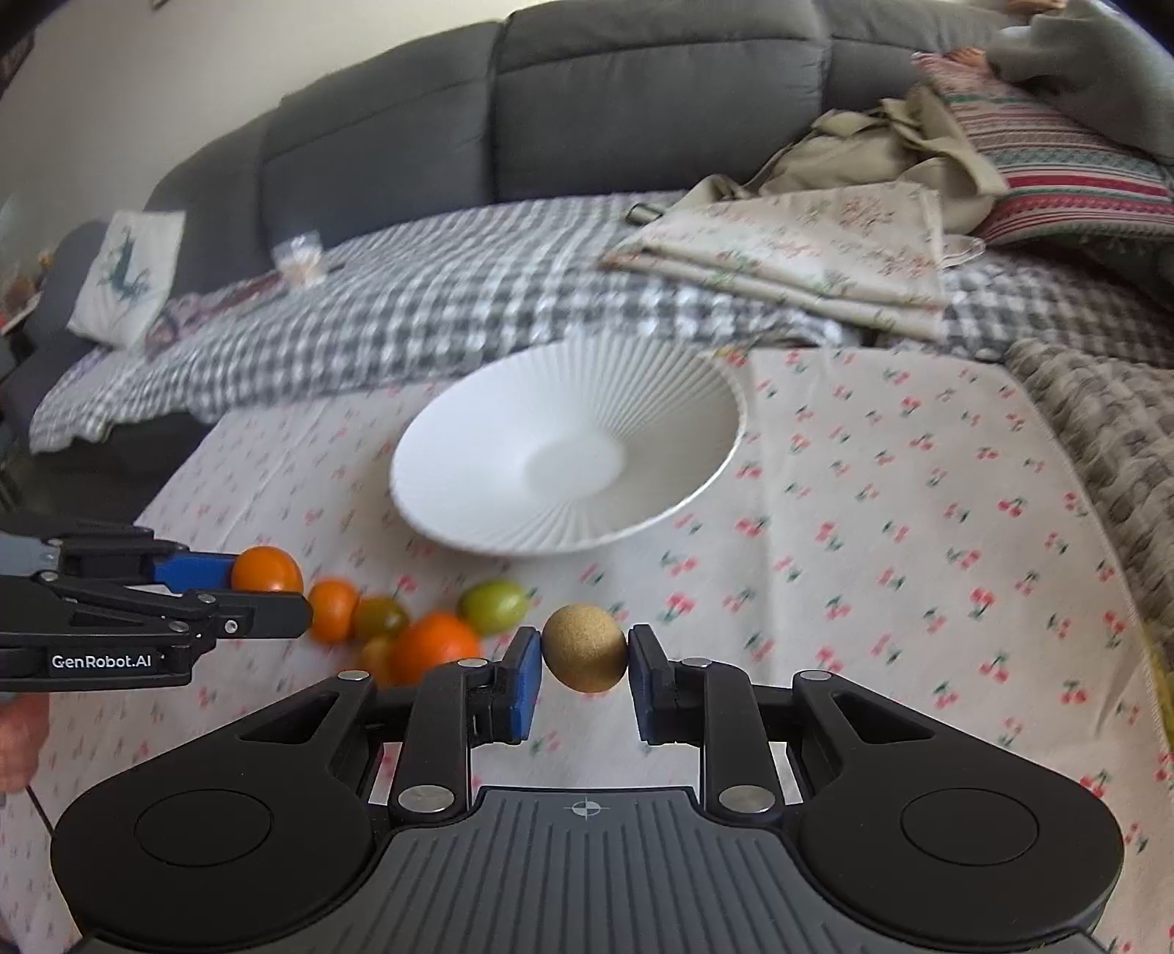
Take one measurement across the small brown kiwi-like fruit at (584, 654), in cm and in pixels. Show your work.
True span ≈ 2.3 cm
Edge pixels: (582, 604), (587, 694)
Span in pixels = √((587 − 582)² + (694 − 604)²) = 90 px
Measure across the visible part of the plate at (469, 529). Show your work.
True span ≈ 21.0 cm
Edge pixels: (388, 481), (745, 414)
Span in pixels = √((745 − 388)² + (481 − 414)²) = 363 px
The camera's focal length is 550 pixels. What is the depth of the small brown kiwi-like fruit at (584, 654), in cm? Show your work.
Depth = focal length × true span ÷ span in pixels = 550 × 2.3 ÷ 90 = 14.1 cm
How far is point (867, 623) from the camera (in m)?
0.227
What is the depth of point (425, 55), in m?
0.771
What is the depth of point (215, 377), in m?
0.555
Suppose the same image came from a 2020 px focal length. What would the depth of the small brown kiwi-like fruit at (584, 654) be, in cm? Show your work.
Depth = focal length × true span ÷ span in pixels = 2020 × 2.3 ÷ 90 = 51.6 cm
